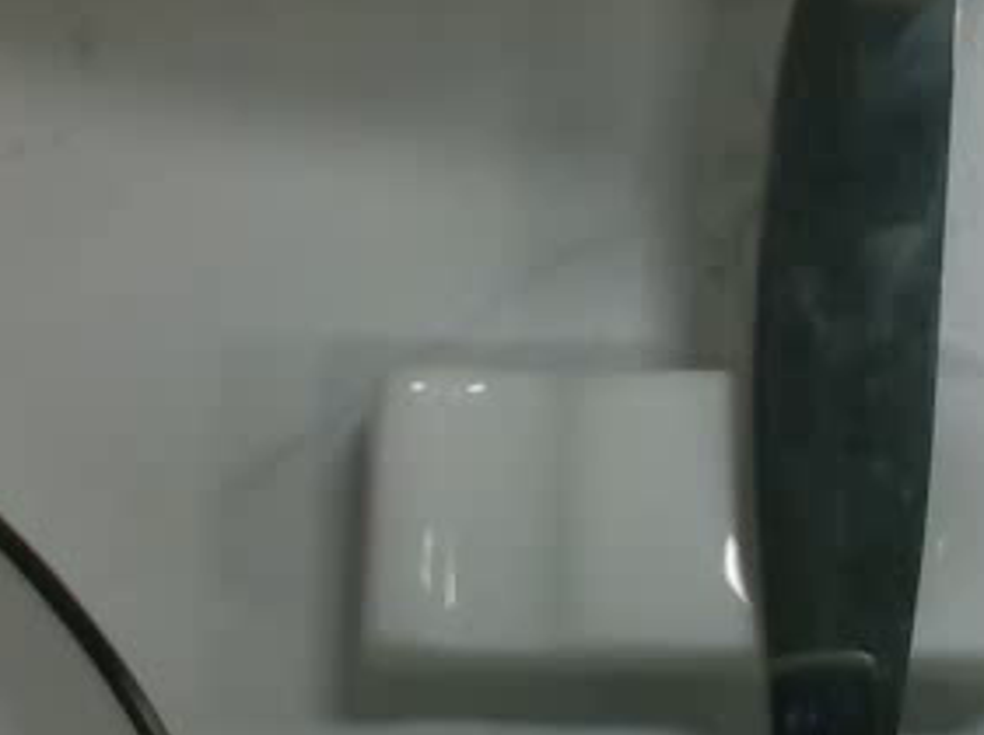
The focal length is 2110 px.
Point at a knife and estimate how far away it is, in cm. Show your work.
Pixel: (859, 131)
Edges: (756, 550), (917, 560)
Apparent span = √((917 - 756)² + (560 - 550)²) = 161 px
Real span ≈ 1.6 cm
Distance from the camera = focal length × real span / apparent span = 2110 × 1.6 / 161 = 21.0 cm
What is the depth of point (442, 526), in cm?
21.8
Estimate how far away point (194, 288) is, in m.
0.237
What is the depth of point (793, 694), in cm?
21.4
